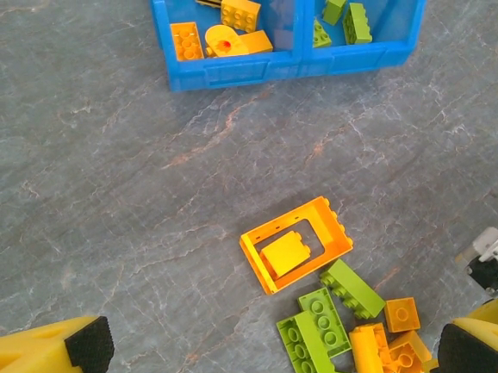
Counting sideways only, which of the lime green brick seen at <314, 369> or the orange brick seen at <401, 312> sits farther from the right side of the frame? The lime green brick
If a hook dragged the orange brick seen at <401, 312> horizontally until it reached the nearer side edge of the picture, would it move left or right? Right
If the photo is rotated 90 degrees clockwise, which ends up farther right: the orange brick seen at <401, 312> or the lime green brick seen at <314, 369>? The orange brick
